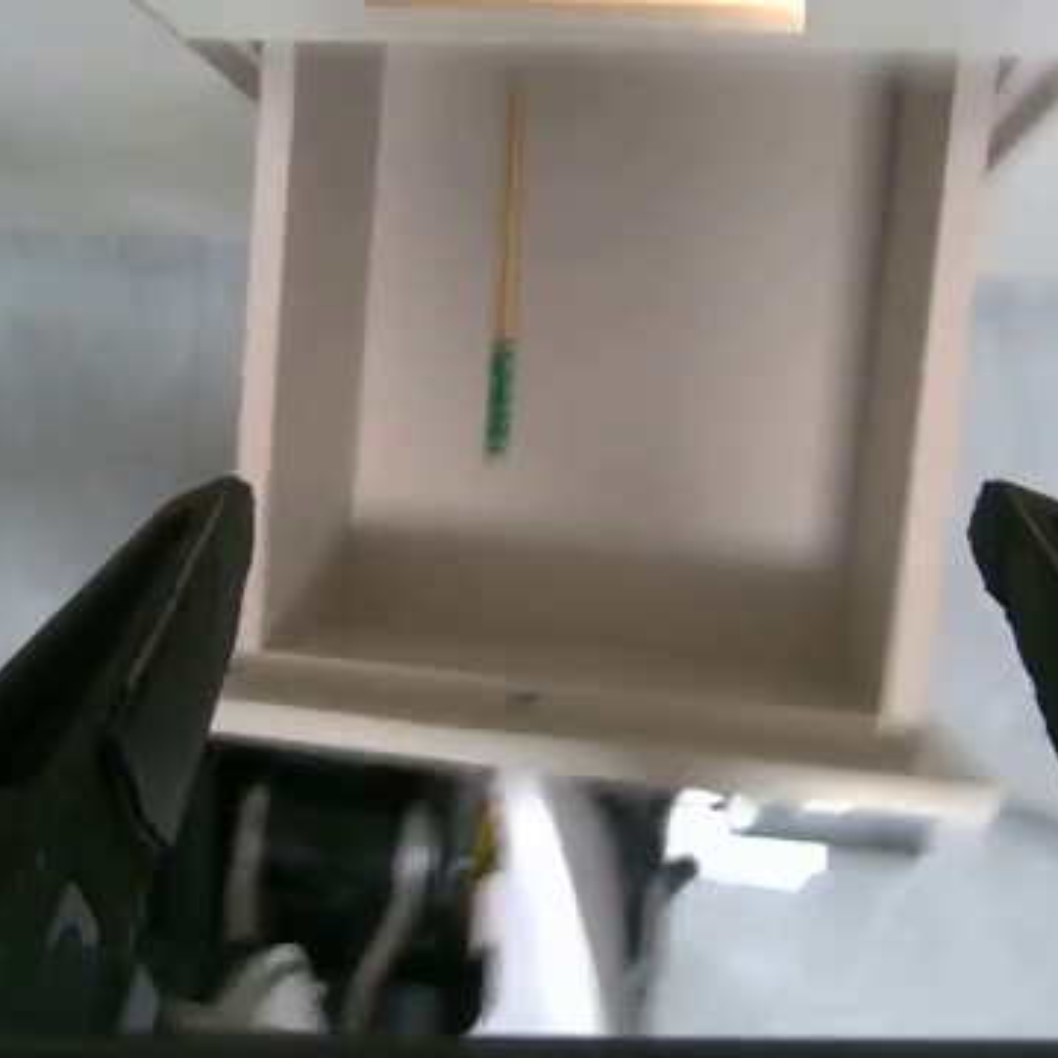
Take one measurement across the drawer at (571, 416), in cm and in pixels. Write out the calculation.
Physical span ≈ 34.0 cm
Endpoints: (245, 395), (954, 441)
Apparent span = √((954 − 245)² + (441 − 395)²) = 710 px
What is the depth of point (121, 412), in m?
0.999
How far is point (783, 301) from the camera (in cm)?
56.7
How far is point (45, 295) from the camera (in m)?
0.991
